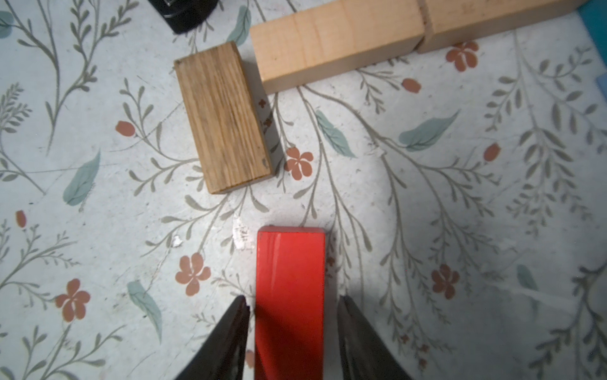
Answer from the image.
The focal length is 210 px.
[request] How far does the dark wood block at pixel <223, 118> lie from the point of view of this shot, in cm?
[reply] 9.6 cm
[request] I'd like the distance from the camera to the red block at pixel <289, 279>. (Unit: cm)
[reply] 8.7 cm
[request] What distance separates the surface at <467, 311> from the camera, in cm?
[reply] 10.3 cm
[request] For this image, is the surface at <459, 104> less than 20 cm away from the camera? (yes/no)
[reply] yes
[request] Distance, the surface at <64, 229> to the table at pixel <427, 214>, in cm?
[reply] 18.6 cm
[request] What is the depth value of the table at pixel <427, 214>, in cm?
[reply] 10.6 cm
